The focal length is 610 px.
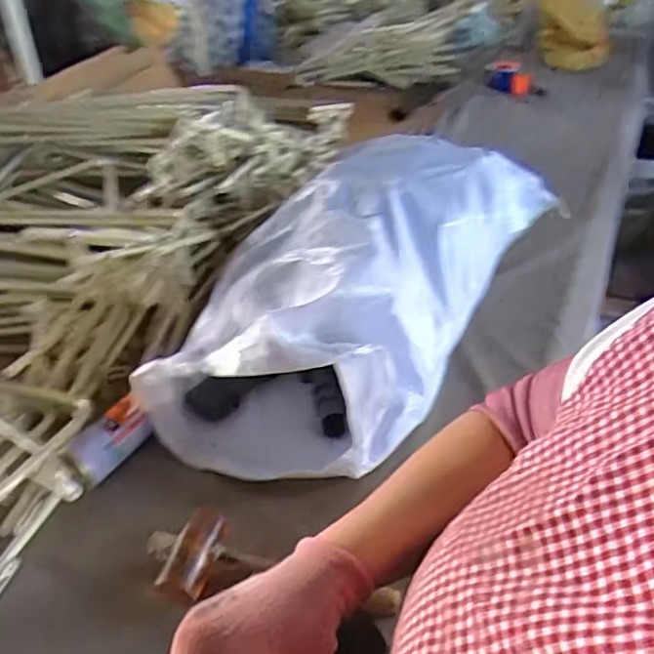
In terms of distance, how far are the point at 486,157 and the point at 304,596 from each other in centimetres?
87.0

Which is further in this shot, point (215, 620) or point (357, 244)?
point (357, 244)

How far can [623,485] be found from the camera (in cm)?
23.3

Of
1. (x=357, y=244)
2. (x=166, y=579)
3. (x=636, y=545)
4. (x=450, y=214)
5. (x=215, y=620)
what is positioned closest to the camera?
(x=636, y=545)

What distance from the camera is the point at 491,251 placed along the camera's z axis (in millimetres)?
1003

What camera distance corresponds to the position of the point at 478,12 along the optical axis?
231.6 centimetres

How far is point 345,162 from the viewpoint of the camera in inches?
40.12

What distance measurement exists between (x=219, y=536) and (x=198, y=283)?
1.570 ft

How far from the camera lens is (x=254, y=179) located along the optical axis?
1.226 meters

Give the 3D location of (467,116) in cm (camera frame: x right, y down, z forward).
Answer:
(40.8, -61.3, 176.7)

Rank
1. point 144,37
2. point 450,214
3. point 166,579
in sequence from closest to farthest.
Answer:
point 166,579
point 450,214
point 144,37

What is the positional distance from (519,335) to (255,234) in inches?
18.88

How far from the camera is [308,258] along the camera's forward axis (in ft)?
2.741

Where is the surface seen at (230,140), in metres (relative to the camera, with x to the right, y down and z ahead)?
(-0.177, -0.343, 1.114)

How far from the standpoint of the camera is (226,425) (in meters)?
0.865

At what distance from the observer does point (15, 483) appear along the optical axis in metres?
0.730

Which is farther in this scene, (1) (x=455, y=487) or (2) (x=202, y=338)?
(2) (x=202, y=338)

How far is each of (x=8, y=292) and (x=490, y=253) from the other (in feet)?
2.731

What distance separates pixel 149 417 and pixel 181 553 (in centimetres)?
22.1

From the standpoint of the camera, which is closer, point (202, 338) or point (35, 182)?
point (202, 338)

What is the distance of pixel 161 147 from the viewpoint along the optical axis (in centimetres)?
123.8

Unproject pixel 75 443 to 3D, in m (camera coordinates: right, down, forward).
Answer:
(-0.325, 0.151, 0.784)

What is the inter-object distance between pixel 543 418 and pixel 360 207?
55.1 centimetres
